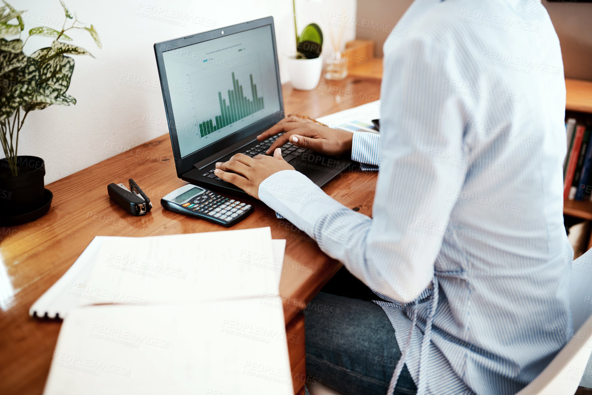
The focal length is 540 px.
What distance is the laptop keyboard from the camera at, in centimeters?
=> 97.5 centimetres
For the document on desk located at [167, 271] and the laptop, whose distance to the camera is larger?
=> the laptop
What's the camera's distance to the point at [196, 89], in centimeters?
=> 90.5 centimetres
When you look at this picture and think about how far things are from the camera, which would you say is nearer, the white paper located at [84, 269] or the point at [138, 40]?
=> the white paper located at [84, 269]
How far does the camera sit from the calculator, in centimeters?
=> 80.5 centimetres
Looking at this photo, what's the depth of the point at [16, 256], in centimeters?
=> 73.1 centimetres
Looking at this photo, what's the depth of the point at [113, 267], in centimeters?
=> 69.8 centimetres
